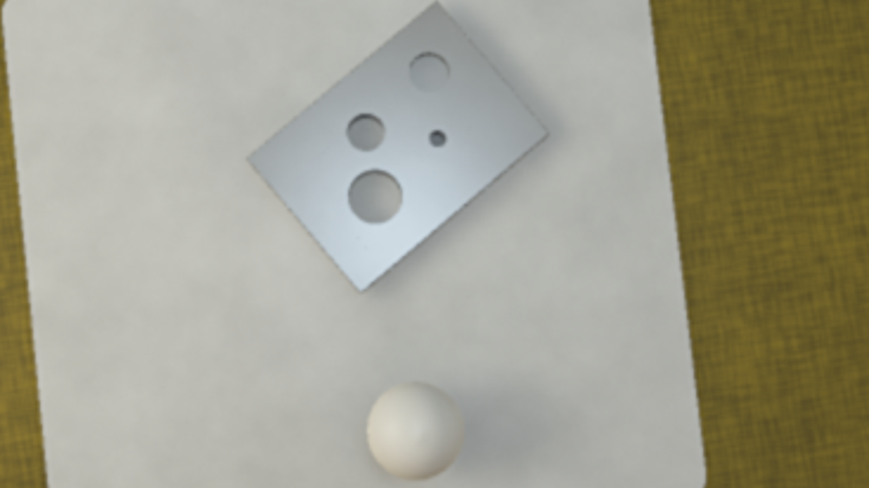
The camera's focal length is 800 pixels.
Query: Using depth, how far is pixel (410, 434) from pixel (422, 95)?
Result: Roughly 6.1 inches.
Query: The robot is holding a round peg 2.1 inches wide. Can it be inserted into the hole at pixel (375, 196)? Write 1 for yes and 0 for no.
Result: 0
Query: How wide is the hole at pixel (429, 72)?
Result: Roughly 0.7 inches.
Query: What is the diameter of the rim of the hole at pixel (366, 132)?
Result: Roughly 0.7 inches.
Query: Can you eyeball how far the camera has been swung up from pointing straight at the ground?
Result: Roughly 7°.
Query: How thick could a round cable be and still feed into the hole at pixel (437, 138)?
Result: Roughly 0.3 inches.
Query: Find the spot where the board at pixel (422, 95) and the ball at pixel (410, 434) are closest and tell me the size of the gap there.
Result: Roughly 1.8 inches.
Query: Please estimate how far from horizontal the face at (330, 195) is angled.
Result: Roughly 0°.
